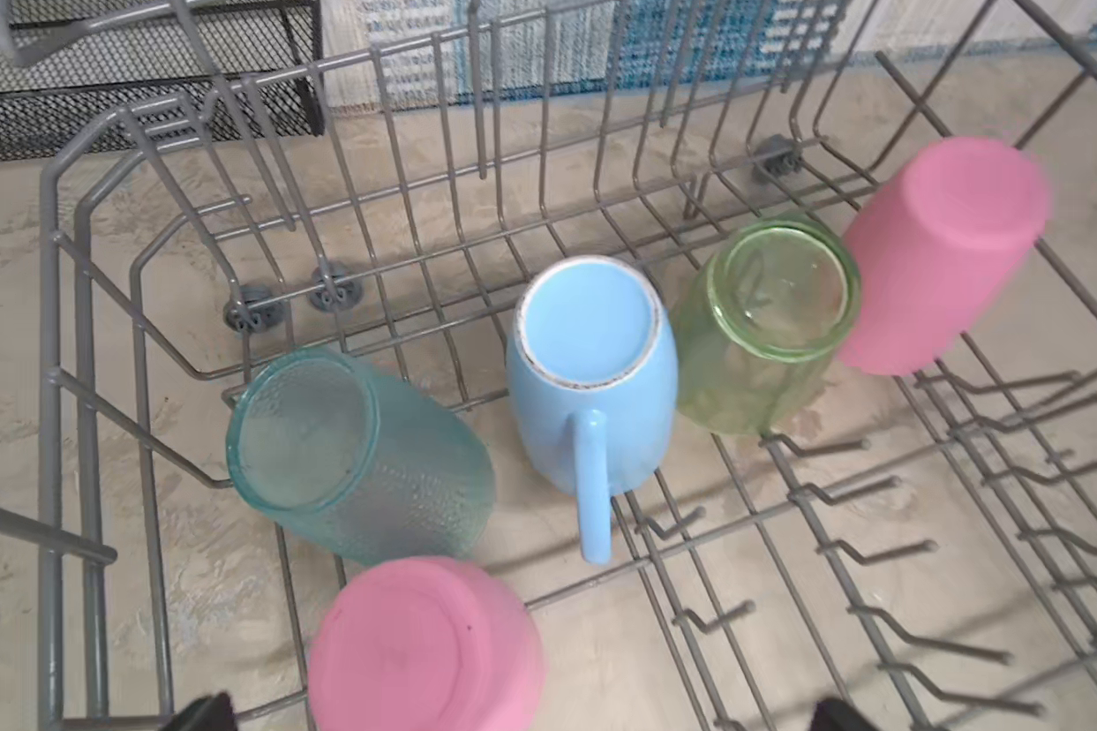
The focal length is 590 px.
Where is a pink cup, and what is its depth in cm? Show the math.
Location: (948, 228)
Edge pixels: (869, 202), (988, 305)
Apparent size = √((988 - 869)² + (305 - 202)²) = 157 px
Actual size ≈ 7.0 cm
Depth = focal length · actual size / apparent size = 590 · 7.0 / 157 = 26.3 cm
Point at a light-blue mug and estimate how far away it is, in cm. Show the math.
Location: (594, 368)
Edge pixels: (592, 256), (592, 561)
Apparent size = 561 - 256 = 305 px
Actual size ≈ 12.3 cm
Depth = focal length · actual size / apparent size = 590 · 12.3 / 305 = 23.8 cm
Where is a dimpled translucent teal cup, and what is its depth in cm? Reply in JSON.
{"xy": [353, 460], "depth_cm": 19.8}
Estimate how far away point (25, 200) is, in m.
0.443
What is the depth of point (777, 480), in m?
0.355
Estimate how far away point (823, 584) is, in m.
0.330
